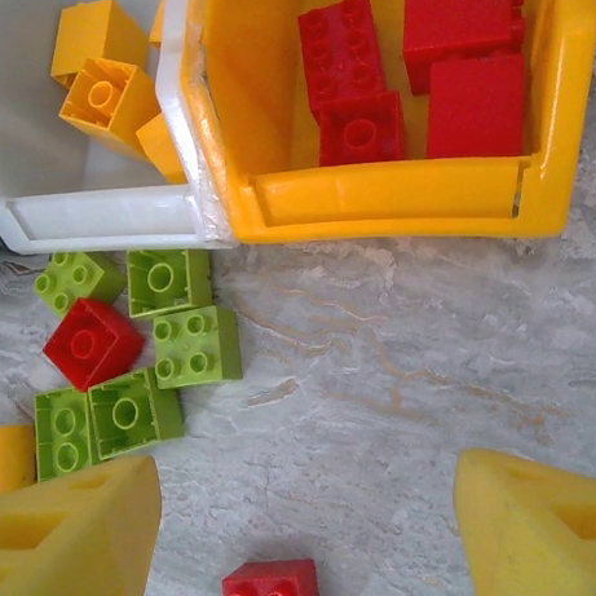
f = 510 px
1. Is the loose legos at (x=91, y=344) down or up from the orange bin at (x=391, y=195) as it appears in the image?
Down.
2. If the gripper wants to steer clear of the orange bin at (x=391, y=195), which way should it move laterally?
Left.
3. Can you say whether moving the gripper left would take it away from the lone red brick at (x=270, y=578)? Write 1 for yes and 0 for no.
0
